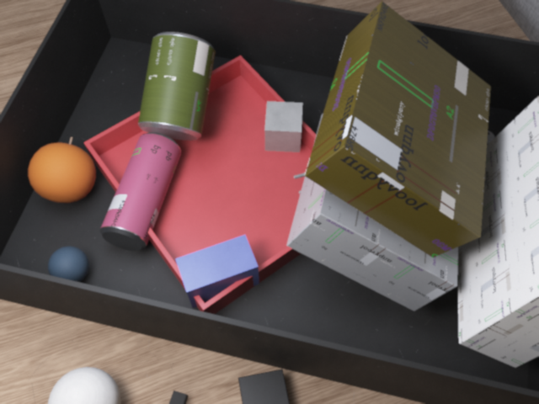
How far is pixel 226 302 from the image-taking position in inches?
24.83

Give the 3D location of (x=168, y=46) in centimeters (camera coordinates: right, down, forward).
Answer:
(-11.3, -17.4, 65.2)

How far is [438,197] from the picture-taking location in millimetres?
497

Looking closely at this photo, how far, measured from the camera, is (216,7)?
731 mm

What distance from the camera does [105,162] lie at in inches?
28.53

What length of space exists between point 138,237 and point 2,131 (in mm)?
183

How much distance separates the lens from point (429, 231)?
51.7 centimetres

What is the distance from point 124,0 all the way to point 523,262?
0.577m

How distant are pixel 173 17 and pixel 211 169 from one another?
0.704 ft

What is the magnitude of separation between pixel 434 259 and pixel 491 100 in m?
0.309

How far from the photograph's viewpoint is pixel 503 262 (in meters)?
0.521

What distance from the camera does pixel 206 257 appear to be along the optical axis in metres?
0.607

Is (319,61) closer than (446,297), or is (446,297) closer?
(446,297)

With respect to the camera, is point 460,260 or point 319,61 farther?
point 319,61

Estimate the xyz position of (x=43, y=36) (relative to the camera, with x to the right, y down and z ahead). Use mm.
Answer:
(-324, -237, 835)

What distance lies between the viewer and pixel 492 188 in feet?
1.940

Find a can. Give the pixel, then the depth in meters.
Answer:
[141, 192], 0.645 meters

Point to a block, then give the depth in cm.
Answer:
[217, 268], 60.2 cm
